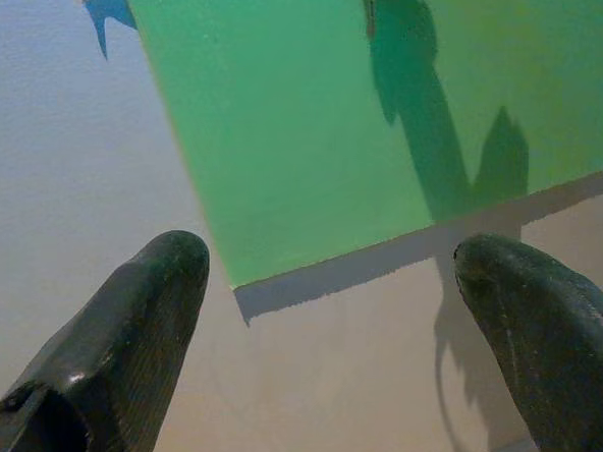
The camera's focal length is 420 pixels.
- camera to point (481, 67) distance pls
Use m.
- about 0.351 metres
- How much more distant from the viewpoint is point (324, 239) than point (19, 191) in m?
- about 0.072 metres
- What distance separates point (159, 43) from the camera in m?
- about 0.300 metres
